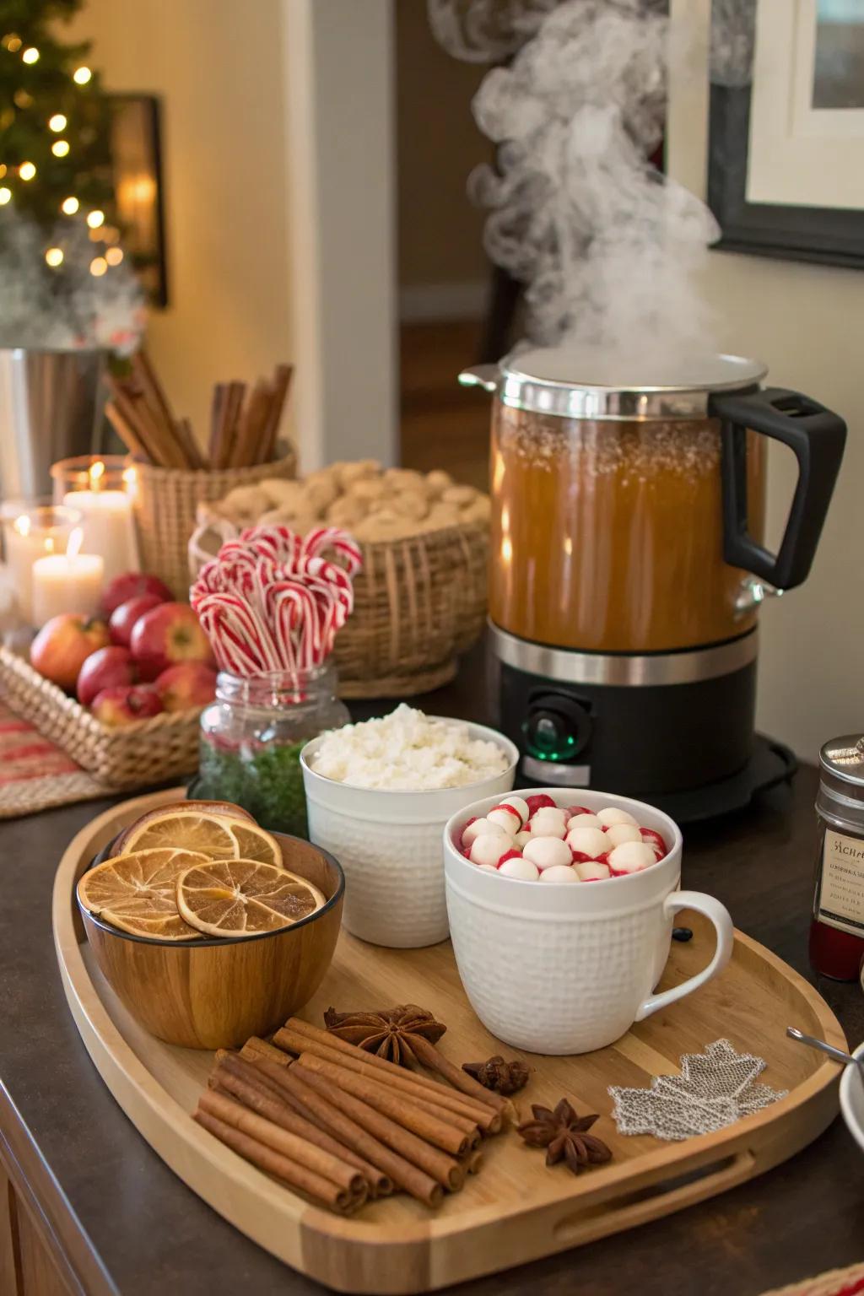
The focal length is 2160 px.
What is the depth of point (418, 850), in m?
1.124
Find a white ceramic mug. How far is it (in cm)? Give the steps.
Pixel: (571, 938)
Opposite edges: (455, 949), (730, 926)
Size in pixels = √((730 - 455)² + (949 - 926)²) = 276 px
True size ≈ 13.0 cm
Distance from the camera = focal length · true size / size in pixels = 2160 · 13.0 / 276 = 101.7 cm
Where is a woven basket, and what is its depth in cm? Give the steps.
Pixel: (399, 608)
Opposite edges: (189, 575), (484, 618)
Size in pixels = √((484 - 189)² + (618 - 575)²) = 298 px
True size ≈ 20.3 cm
Distance from the camera = focal length · true size / size in pixels = 2160 · 20.3 / 298 = 147.1 cm
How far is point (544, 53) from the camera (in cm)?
132.3
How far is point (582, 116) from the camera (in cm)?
131.6
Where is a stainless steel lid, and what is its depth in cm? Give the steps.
Pixel: (612, 381)
Opposite edges: (460, 381), (758, 381)
Size in pixels = 758 - 460 = 298 px
True size ≈ 16.7 cm
Distance from the camera = focal length · true size / size in pixels = 2160 · 16.7 / 298 = 121.0 cm
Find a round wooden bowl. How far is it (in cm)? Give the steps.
Pixel: (225, 966)
Opposite edges: (122, 1000), (339, 921)
Size in pixels = √((339 - 122)² + (1000 - 921)²) = 231 px
True size ≈ 11.0 cm
Distance from the camera = focal length · true size / size in pixels = 2160 · 11.0 / 231 = 102.9 cm
